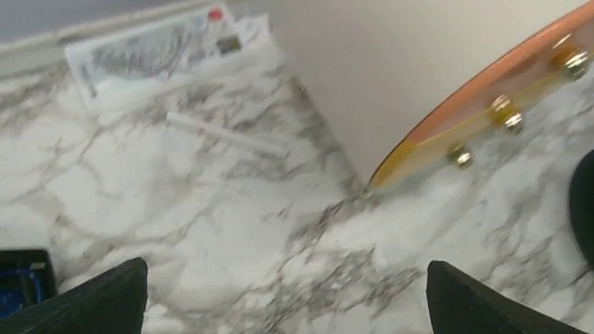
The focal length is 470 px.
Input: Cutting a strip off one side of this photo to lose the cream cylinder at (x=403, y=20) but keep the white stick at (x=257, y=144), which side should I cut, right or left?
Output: Right
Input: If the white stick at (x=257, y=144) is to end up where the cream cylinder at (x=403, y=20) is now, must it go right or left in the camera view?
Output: Right
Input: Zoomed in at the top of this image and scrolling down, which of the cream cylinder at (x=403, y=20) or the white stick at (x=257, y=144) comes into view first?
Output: The cream cylinder
